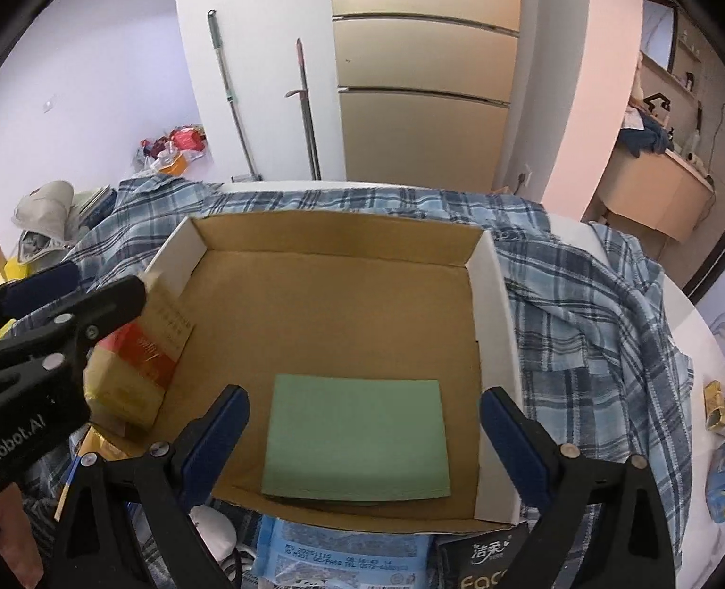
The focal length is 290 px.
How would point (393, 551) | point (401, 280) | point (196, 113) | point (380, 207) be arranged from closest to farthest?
1. point (393, 551)
2. point (401, 280)
3. point (380, 207)
4. point (196, 113)

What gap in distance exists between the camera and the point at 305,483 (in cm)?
11.7

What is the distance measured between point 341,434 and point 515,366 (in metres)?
0.09

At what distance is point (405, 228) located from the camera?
0.20 m

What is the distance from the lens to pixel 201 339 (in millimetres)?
179

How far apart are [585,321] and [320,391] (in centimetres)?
19.3

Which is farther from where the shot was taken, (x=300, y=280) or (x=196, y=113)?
(x=196, y=113)

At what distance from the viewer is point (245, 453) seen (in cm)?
13.2

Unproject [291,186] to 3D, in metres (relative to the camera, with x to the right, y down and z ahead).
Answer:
(-0.079, -0.121, 0.304)

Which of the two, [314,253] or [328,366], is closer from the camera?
[328,366]

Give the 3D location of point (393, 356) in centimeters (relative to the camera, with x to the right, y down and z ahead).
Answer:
(1.9, 3.7, 17.2)

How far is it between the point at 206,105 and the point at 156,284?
64.62 inches

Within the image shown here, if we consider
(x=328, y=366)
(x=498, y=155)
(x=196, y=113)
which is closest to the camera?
(x=328, y=366)

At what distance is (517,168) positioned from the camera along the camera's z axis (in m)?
1.15

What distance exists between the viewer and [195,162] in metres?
2.08

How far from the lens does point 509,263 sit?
0.712ft

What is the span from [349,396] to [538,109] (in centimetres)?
131.5

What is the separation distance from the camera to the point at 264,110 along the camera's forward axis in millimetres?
1212

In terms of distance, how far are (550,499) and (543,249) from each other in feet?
0.69

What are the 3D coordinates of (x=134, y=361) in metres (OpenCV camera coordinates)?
(-0.128, 0.036, 0.122)

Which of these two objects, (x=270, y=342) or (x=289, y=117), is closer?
(x=270, y=342)

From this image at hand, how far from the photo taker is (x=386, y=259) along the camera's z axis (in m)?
0.22

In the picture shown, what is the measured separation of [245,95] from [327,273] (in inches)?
58.35
